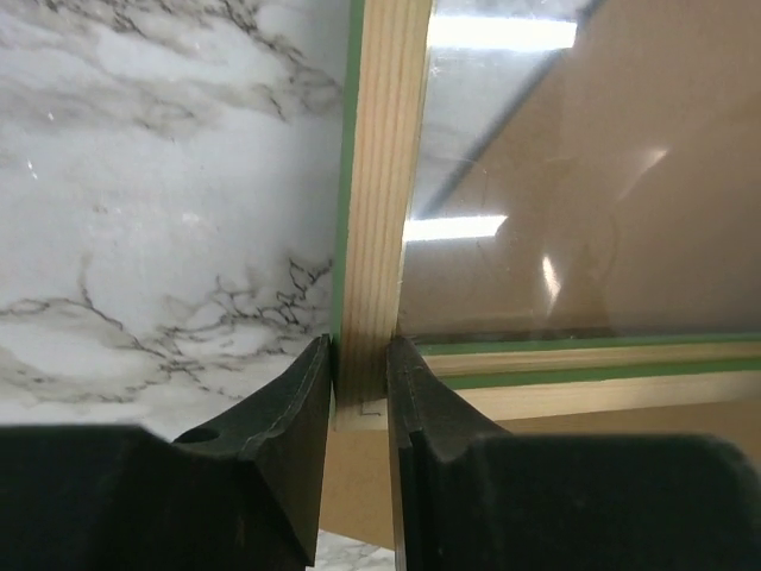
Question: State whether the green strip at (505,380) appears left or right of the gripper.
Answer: Right.

